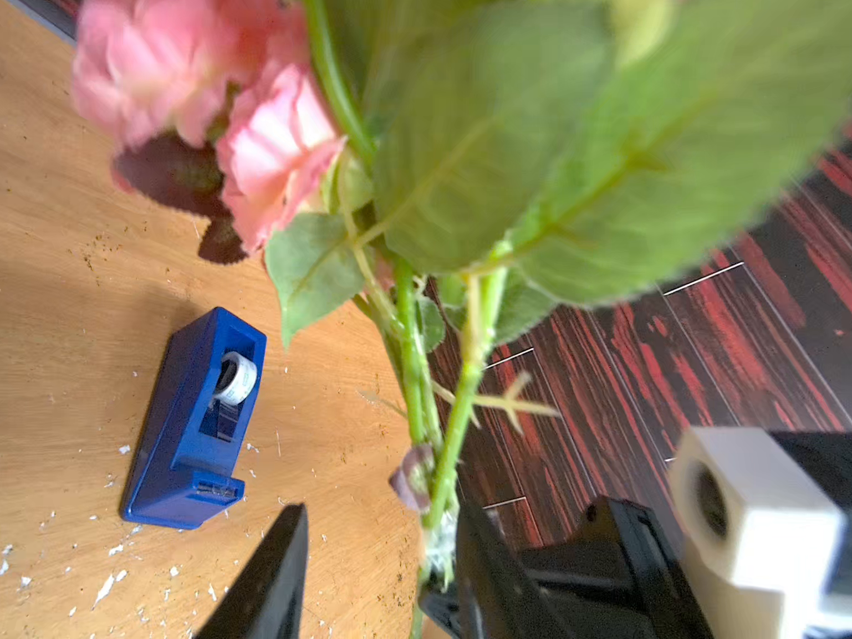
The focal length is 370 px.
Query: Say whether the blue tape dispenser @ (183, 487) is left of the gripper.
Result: yes
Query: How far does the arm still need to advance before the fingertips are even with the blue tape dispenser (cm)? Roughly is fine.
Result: 11
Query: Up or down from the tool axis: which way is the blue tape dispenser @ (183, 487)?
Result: down
